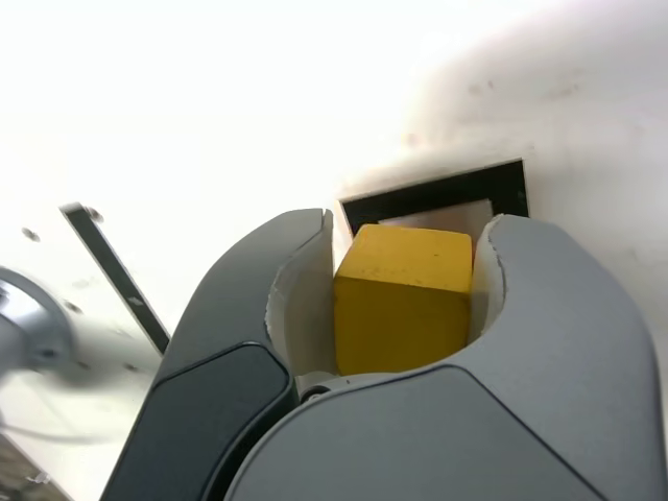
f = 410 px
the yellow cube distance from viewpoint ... 118 mm.
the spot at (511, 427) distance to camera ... 53 mm.
